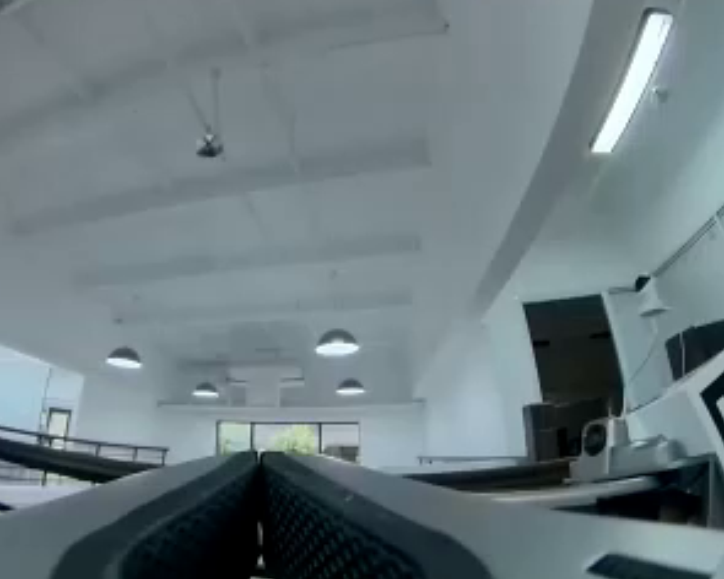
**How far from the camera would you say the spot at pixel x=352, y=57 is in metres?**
2.95 metres

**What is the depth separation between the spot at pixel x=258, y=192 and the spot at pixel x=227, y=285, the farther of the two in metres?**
1.60 metres

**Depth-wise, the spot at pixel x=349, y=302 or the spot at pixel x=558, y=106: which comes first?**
the spot at pixel x=558, y=106

